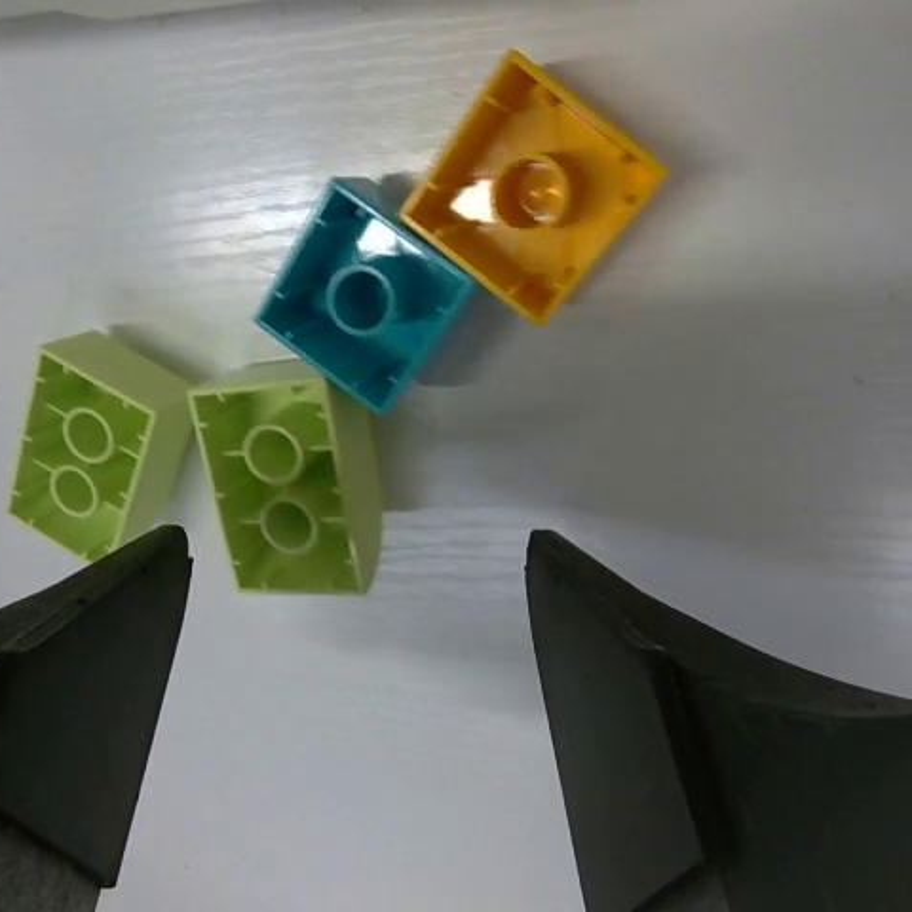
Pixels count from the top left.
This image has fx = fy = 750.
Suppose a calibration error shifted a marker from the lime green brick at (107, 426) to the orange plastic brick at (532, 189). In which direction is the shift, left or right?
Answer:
Right
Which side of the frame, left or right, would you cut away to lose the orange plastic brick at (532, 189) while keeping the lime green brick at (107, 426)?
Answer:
Right
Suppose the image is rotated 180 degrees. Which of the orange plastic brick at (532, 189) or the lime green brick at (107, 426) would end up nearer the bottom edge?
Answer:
The orange plastic brick
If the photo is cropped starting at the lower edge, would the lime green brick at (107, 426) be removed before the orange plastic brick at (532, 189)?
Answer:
Yes
